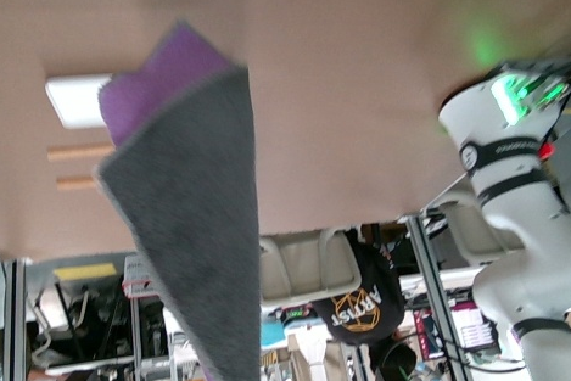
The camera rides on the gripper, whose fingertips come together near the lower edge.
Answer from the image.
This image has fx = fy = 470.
Cam-frame gripper up/down to face the grey cloth near (179, 178)	up
TCP approach offset of the grey cloth near (179, 178) (cm)	8
sideways move to the grey cloth near (179, 178) (cm)	3 to the left
